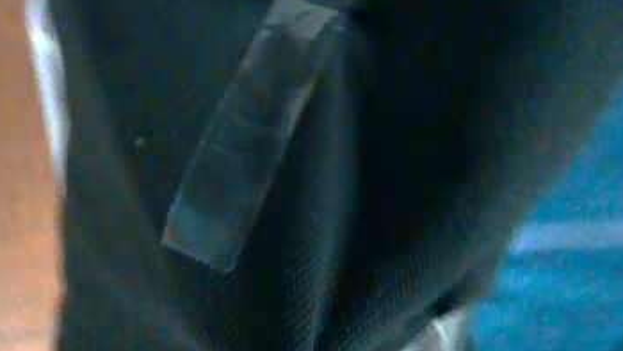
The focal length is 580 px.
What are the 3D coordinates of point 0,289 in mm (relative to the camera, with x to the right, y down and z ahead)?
(-191, 70, 342)

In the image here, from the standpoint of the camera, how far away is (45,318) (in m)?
0.347

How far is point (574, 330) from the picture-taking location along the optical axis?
28.5 cm

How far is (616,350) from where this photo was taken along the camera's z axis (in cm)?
28.1

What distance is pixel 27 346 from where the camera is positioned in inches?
13.63

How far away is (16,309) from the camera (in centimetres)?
34.4

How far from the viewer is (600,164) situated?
0.900ft

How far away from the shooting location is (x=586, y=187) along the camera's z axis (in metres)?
0.277

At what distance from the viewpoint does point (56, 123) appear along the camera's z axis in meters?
0.337

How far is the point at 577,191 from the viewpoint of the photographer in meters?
0.278
